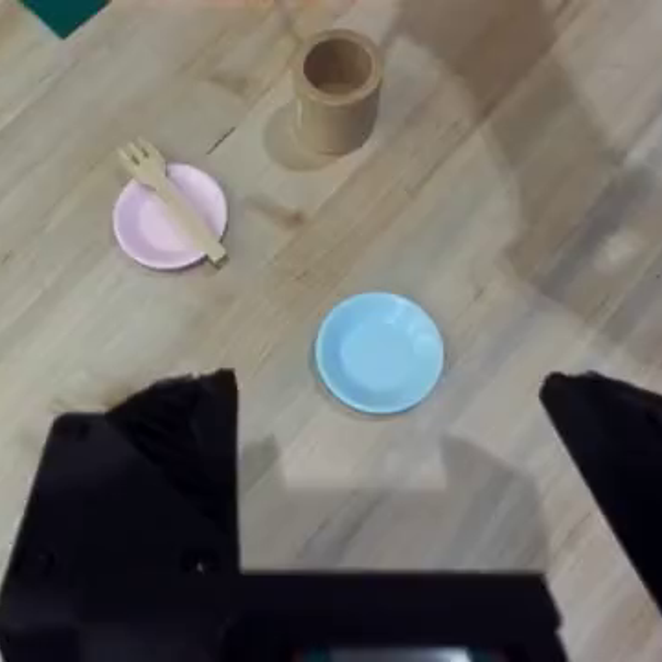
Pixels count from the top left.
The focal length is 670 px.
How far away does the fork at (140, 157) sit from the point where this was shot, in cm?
~46.9 centimetres

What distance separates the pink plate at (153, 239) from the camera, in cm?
~46.6 centimetres

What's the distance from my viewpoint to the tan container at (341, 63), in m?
~0.451 metres

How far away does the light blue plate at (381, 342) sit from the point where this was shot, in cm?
~43.0 centimetres

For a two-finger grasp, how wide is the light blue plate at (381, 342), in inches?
~3.2 inches

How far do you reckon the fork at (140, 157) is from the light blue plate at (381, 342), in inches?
~8.3 inches

